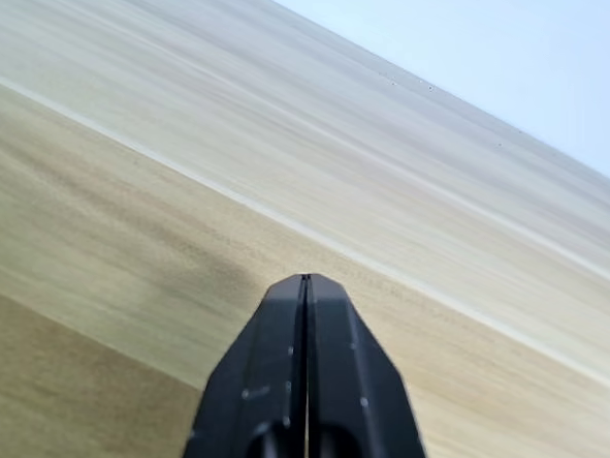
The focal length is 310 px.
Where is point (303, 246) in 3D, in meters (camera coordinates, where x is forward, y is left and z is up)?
(0.146, 0.001, -0.008)

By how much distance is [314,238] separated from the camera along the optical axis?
0.153 meters

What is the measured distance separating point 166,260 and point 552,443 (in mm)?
165

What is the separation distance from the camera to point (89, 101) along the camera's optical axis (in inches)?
6.50

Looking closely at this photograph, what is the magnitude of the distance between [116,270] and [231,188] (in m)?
0.067

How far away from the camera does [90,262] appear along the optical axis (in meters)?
0.107

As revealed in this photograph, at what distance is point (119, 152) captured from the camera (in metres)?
0.147

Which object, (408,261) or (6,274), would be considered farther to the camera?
(408,261)

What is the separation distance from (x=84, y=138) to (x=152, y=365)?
0.114 m

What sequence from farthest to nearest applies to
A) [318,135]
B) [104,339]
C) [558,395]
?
[318,135], [558,395], [104,339]

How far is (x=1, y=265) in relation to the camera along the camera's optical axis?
0.315ft

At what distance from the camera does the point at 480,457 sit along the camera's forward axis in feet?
0.339

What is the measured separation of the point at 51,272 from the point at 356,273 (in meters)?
0.117

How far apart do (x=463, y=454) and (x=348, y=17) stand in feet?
1.893

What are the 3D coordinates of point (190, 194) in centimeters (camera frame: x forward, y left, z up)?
(14.4, 5.3, 1.6)

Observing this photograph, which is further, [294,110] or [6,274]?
[294,110]

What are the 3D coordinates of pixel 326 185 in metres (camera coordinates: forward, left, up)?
(0.192, -0.013, 0.026)

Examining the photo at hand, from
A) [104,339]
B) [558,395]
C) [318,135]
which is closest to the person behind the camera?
[104,339]

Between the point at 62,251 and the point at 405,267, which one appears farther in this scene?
the point at 405,267

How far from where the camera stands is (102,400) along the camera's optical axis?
81mm

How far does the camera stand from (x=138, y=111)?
17.5 centimetres

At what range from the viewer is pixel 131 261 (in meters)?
0.112

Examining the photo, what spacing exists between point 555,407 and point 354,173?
161 millimetres
